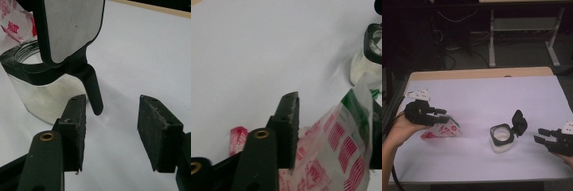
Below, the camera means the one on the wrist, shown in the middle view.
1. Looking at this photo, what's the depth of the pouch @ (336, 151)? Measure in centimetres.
8.9 cm
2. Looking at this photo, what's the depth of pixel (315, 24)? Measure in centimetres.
36.9 cm
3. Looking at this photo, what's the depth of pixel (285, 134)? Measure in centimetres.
7.9 cm
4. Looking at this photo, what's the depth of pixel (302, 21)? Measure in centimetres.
37.0 cm
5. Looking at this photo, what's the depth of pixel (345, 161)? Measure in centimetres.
8.3 cm
